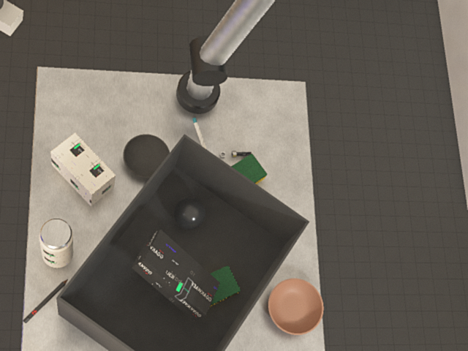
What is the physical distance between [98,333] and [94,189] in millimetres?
295

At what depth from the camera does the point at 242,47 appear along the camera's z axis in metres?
2.64

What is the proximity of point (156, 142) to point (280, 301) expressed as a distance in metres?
0.43

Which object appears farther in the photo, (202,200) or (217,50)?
(202,200)

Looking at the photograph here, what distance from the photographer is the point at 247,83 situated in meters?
1.79

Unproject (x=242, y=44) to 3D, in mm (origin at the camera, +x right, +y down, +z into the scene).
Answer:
(29, -446, 2640)

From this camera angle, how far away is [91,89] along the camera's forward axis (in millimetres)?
1710

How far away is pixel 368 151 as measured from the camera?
2.59 meters

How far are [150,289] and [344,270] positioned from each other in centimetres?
99.5

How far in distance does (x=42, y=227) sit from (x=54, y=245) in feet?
0.13

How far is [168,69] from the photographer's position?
8.381 feet

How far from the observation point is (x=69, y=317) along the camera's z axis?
4.837ft

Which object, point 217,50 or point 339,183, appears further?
point 339,183

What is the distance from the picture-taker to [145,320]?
155.7 centimetres

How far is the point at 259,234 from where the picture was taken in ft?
5.46

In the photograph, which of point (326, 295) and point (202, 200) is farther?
point (326, 295)

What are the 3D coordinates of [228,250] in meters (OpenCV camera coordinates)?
(-0.012, 0.158, 1.640)

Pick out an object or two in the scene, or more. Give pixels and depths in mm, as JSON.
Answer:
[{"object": "bowl", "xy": [295, 306], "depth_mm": 1625}]
